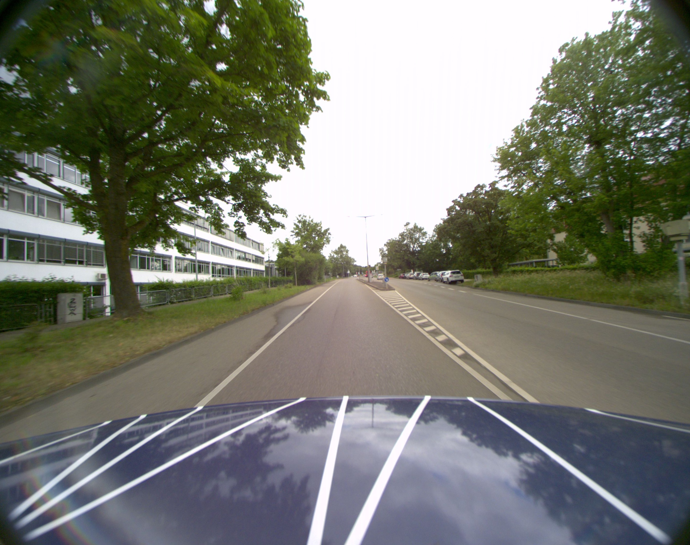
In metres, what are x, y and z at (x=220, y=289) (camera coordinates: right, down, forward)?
(-11.03, 1.28, 21.23)

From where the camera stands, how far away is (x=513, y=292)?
15831mm

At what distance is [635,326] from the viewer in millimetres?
6860

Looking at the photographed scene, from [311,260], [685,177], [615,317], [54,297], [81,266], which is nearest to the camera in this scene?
[615,317]

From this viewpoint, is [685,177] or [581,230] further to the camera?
[581,230]

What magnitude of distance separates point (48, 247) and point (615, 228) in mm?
38080

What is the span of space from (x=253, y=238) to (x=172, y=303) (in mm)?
48669

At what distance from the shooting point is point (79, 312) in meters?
9.70

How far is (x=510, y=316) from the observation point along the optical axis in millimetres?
8704

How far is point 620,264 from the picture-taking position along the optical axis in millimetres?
11924

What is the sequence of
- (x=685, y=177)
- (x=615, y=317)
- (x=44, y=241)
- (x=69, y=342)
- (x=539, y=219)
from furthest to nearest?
1. (x=44, y=241)
2. (x=539, y=219)
3. (x=685, y=177)
4. (x=615, y=317)
5. (x=69, y=342)

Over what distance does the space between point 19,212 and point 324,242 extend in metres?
33.1

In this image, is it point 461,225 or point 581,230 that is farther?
point 461,225

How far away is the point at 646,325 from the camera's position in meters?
6.91

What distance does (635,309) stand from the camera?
8664mm

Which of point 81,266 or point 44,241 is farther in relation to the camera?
point 81,266

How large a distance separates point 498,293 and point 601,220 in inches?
272

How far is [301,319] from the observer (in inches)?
369

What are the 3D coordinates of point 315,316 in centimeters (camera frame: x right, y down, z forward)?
(-128, 170, 1012)

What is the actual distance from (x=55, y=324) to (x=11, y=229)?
1614 centimetres

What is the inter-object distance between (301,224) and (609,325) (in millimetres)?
42373

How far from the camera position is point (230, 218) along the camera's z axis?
12134 millimetres

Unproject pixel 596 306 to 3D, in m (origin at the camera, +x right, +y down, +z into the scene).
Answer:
(10.16, 1.28, 9.85)
